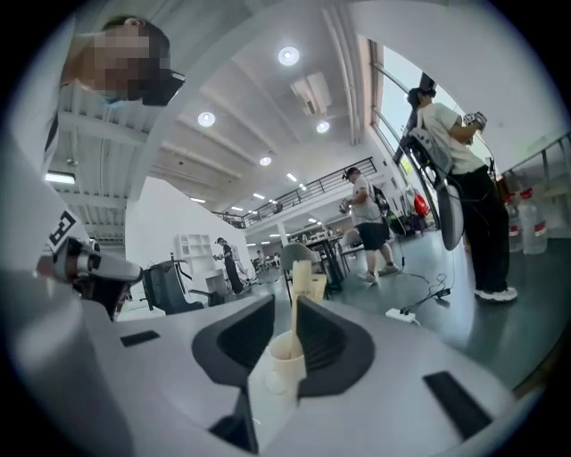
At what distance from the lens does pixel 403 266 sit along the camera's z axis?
163.1cm

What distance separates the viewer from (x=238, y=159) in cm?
679.9

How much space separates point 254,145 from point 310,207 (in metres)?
4.314

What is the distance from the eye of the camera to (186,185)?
6863 millimetres

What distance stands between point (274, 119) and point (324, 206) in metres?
4.601

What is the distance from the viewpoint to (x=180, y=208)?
3457 mm

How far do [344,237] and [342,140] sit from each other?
5.920 m

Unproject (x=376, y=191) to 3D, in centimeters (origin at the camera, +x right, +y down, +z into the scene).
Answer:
(125.8, -55.1, 166.9)

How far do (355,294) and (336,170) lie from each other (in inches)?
237.95

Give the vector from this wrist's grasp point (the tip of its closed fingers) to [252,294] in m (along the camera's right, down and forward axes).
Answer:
(-0.858, 1.474, 2.868)

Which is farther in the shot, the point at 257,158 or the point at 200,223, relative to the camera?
the point at 257,158

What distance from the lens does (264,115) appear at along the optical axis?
456.3cm

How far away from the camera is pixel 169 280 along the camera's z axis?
175.1 cm

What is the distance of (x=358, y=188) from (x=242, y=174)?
26.706 feet

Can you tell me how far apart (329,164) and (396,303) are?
660.1cm

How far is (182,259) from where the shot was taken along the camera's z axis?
9.718 ft

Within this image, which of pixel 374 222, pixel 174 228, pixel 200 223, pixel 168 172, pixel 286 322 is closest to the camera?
pixel 286 322

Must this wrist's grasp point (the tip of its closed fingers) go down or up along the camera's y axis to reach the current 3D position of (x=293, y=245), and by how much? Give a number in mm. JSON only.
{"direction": "down", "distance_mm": 103}

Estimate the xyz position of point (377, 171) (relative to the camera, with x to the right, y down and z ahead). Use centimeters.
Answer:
(394.5, -257.5, 501.1)

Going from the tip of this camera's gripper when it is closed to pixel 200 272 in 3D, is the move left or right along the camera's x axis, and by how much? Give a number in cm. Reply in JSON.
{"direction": "left", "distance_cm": 245.3}

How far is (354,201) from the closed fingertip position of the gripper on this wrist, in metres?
1.816

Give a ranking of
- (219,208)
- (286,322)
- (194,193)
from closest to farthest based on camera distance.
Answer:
(286,322) < (194,193) < (219,208)

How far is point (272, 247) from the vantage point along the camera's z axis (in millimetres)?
7815

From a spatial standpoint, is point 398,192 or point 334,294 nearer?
point 334,294

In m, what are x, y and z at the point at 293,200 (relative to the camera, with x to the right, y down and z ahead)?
(0.272, -1.688, 7.486)

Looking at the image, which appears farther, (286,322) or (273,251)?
(273,251)

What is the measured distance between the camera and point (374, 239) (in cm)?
158.4
